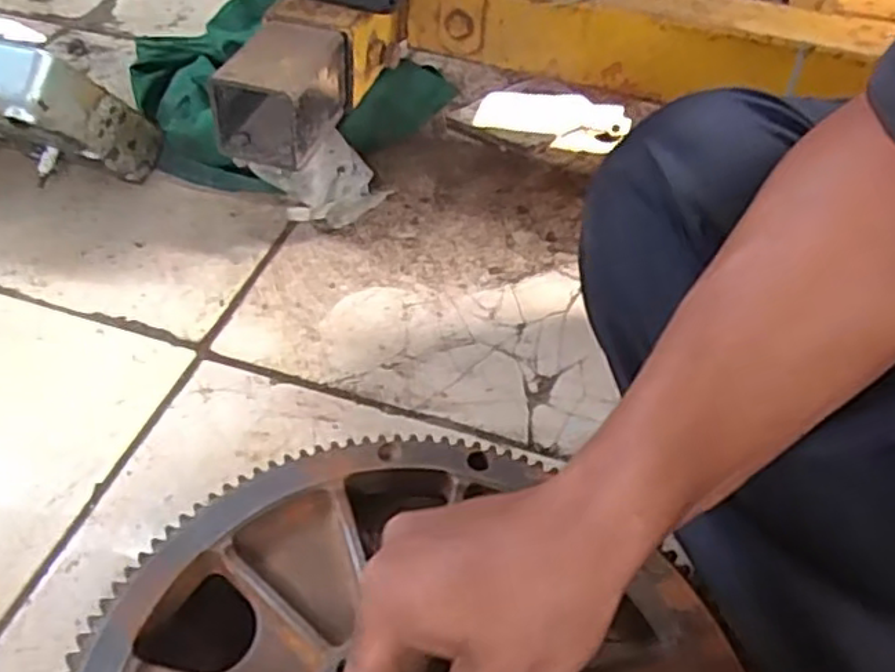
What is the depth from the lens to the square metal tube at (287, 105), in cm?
58.1
